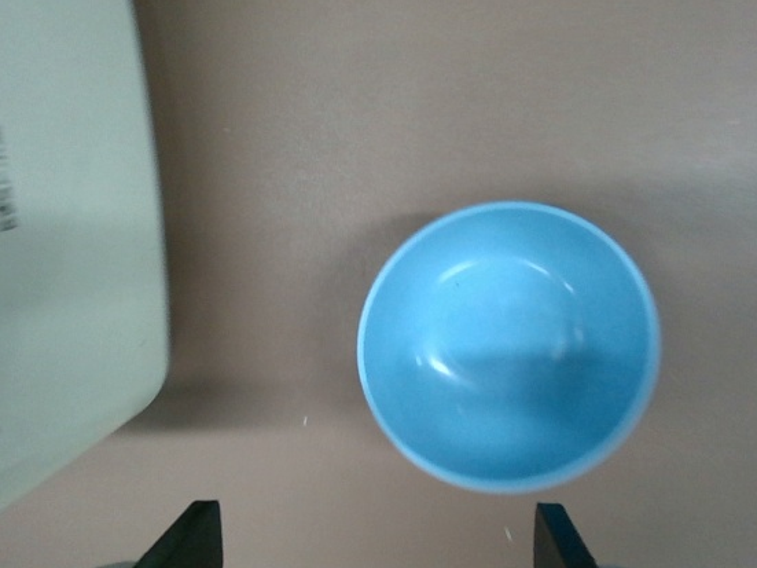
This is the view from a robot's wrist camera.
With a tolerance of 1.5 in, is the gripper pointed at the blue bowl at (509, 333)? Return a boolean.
False
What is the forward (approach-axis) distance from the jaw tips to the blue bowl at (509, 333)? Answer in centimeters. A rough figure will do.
10 cm or so.
